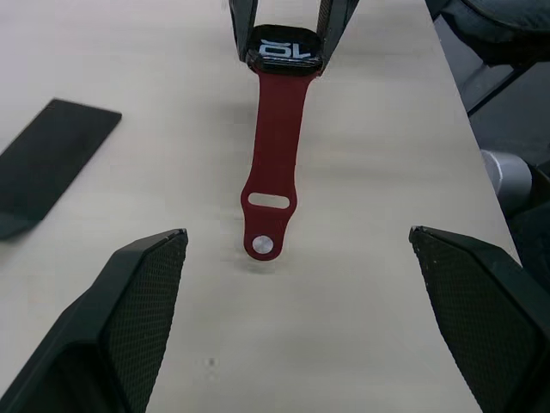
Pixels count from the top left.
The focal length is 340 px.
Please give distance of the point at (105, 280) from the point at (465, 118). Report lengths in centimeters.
~29 centimeters
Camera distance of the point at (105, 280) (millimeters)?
Approximately 67 millimeters.
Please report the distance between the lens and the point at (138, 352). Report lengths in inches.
Close to 3 inches.
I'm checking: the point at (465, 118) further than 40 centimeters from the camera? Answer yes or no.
No
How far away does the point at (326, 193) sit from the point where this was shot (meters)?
Somewhere near 0.21 meters.
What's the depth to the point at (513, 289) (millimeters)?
64 millimeters or so.
